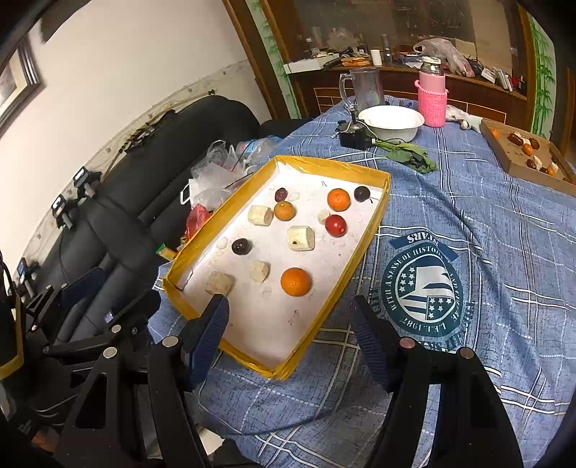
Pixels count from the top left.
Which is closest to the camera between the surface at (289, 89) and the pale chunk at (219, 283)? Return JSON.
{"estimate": "pale chunk at (219, 283)"}
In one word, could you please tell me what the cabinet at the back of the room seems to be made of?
Wood
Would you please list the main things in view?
There is a yellow-rimmed tray of small items, a white bowl, a pink flask, a clear jug, a brown tray, a blue cloth, a black sofa and a wooden cabinet.
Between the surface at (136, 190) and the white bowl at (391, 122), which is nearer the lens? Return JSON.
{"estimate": "white bowl at (391, 122)"}
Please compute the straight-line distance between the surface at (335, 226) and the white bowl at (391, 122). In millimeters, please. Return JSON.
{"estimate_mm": 344}
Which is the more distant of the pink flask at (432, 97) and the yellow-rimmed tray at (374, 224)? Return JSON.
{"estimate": "pink flask"}
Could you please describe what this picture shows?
A robot's black gripper reaches over a table covered with a blue quilted cloth, where a yellow-rimmed tray holds small round fruit-like items and pale chunks.
